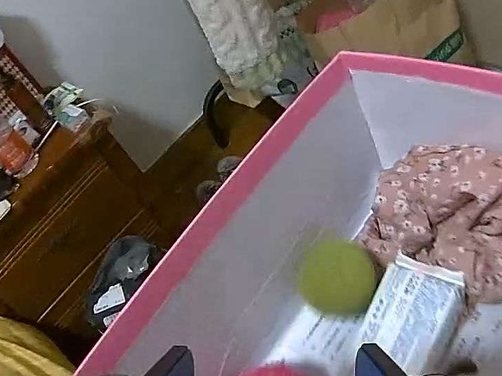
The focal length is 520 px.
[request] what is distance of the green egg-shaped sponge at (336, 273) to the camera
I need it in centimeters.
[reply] Around 26.3 centimeters.
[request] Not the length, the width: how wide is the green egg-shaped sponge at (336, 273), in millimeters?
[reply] I'd estimate 41 millimeters.
